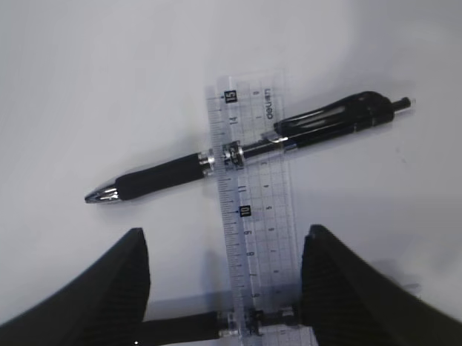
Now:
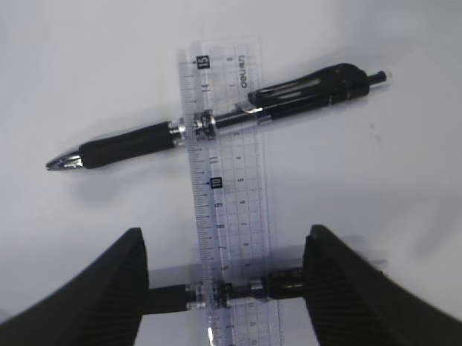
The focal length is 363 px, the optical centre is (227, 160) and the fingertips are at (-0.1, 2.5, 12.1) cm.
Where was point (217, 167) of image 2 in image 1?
[245, 195]
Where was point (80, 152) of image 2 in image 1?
[116, 185]
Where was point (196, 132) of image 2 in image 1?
[224, 162]
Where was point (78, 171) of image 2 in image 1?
[114, 203]
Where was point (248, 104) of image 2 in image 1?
[274, 133]
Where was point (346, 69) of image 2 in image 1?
[370, 97]
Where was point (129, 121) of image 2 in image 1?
[161, 153]
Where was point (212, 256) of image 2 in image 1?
[243, 284]
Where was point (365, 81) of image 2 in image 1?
[390, 108]
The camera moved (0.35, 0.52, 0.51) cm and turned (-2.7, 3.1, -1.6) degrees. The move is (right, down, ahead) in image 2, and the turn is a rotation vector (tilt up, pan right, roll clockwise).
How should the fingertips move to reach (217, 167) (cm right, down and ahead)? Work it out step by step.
Same point in image 1: (245, 195)
Lens distortion: small
With the camera's turn undone = (245, 195) rotated by (2.7, -3.1, 1.6) degrees = (225, 178)
Parallax in y = 178 - 167 = 11 px
Pixels from centre = 178 - 160 = 18 px
Depth = (focal length * move down - pixels from centre * move ahead) / parallax = (363 * 0.52 - 18 * 0.51) / 11 = (188.76 - 9.18) / 11 = 179.58 / 11 = 16.3 cm
Right of the camera = (x - centre x) * depth / focal length = (217 - 227) * 16.3 / 363 = -0.4 cm
Down from the camera = (y - centre y) * depth / focal length = (167 - 160) * 16.3 / 363 = 0.3 cm
Offset = (right, down, depth) - fingertips = (-0.4, 0.3, 16.3) - (-0.1, 2.5, 12.1) = (-0.3, -2.2, 4.2) cm
Would the fingertips close on that exact spot? no
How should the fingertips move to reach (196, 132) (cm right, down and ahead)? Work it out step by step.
Same point in image 1: (224, 162)
Lens distortion: small
With the camera's turn undone = (224, 162) rotated by (2.7, -3.1, 1.6) degrees = (205, 145)
Parallax in y = 145 - 132 = 13 px
Pixels from centre = 145 - 160 = -15 px
Depth = (focal length * move down - pixels from centre * move ahead) / parallax = (363 * 0.52 - (-15) * 0.51) / 13 = (188.76 - (-7.65)) / 13 = 196.41 / 13 = 15.1 cm
Right of the camera = (x - centre x) * depth / focal length = (196 - 227) * 15.1 / 363 = -1.3 cm
Down from the camera = (y - centre y) * depth / focal length = (132 - 160) * 15.1 / 363 = -1.2 cm
Offset = (right, down, depth) - fingertips = (-1.3, -1.2, 15.1) - (-0.1, 2.5, 12.1) = (-1.2, -3.7, 3.0) cm
Would the fingertips close on that exact spot? no
